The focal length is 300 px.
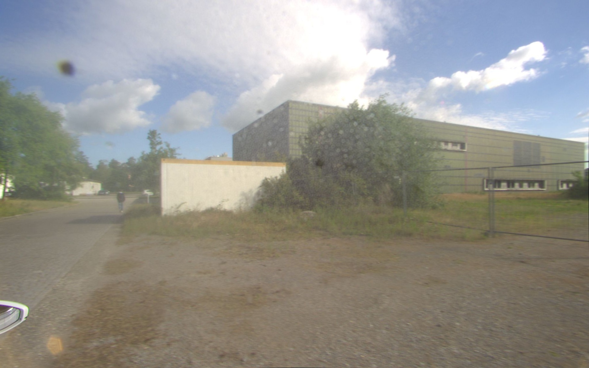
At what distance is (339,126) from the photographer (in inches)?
693

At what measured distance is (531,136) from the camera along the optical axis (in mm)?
52541

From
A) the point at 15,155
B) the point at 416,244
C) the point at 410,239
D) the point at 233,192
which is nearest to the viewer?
the point at 416,244

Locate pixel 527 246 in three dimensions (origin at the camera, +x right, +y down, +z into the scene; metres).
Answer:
(5.73, 1.35, 7.43)

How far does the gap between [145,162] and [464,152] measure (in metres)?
57.6

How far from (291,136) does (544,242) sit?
25.9 metres

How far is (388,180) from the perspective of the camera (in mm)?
17790

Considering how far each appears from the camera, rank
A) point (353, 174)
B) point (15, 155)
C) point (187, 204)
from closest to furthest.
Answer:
point (187, 204) → point (353, 174) → point (15, 155)

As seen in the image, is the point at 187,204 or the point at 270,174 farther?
the point at 270,174

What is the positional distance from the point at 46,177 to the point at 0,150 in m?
8.08

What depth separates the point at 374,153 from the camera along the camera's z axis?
53.3 ft

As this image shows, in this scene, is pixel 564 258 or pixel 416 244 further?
pixel 416 244

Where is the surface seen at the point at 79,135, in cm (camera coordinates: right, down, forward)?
(-2553, -613, 3566)

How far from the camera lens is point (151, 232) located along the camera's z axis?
10278 mm

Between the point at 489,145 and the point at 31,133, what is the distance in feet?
187

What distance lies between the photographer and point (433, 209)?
1765cm

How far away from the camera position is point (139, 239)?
915cm

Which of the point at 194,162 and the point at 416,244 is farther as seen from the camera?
the point at 194,162

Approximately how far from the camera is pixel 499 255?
656 centimetres

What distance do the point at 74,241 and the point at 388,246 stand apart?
9.02m

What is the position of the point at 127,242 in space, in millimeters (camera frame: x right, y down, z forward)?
(-4852, 1461, 8717)

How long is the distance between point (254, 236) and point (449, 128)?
1667 inches

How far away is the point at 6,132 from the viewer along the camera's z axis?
940 inches
